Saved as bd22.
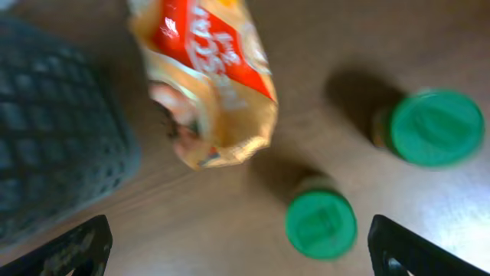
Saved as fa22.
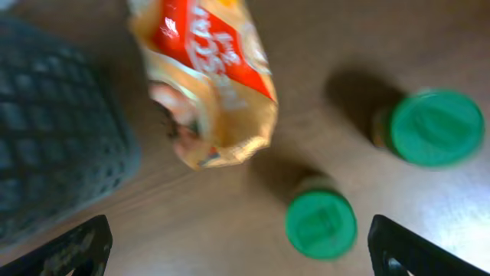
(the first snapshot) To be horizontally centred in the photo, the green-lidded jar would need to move left.
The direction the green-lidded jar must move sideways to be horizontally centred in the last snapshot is left.
